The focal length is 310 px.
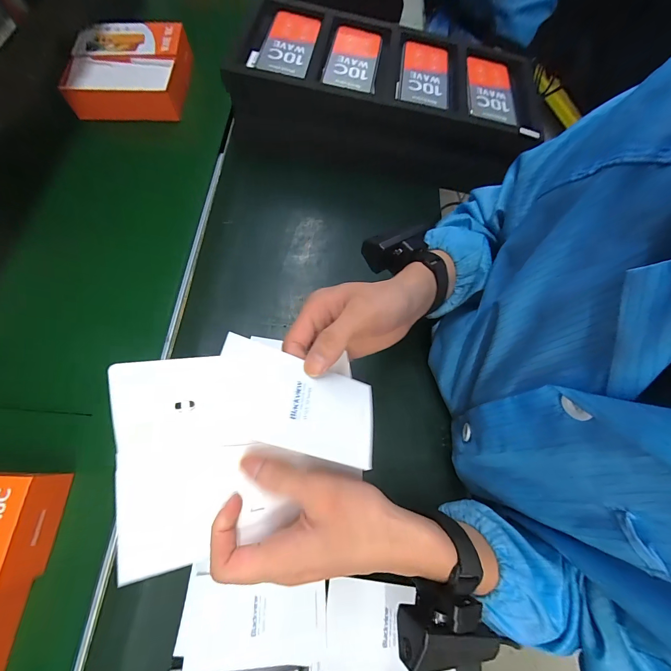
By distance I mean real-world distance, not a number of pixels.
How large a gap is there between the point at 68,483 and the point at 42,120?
1.029 metres

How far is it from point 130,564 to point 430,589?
0.209 m

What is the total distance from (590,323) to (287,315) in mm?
338

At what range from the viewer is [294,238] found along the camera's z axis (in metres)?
0.498

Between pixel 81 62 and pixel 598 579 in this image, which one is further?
pixel 81 62

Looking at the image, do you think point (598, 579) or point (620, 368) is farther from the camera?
point (598, 579)

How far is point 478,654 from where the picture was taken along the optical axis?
8.70 inches

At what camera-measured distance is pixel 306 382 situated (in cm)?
22.6

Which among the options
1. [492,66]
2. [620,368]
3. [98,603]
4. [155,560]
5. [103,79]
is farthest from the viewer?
[103,79]

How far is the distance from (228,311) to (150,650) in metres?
0.371

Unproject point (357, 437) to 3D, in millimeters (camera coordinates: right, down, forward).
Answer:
(16, 76, 231)

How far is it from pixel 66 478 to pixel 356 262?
45.9 cm

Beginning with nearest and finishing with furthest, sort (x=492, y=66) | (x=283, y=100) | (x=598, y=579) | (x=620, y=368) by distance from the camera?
(x=620, y=368) < (x=598, y=579) < (x=283, y=100) < (x=492, y=66)

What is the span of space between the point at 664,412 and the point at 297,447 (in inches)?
7.93

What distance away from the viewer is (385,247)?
0.308 metres

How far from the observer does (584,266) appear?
21.9cm

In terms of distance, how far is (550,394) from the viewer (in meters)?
0.230

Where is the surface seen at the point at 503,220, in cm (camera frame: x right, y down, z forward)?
(18.0, -12.3, 33.3)

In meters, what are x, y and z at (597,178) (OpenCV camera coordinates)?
(0.177, -0.106, 0.210)

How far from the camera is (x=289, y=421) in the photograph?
0.205m

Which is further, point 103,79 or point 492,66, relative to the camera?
point 103,79

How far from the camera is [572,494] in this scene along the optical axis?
22.9 centimetres

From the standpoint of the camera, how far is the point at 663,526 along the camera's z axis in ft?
0.596
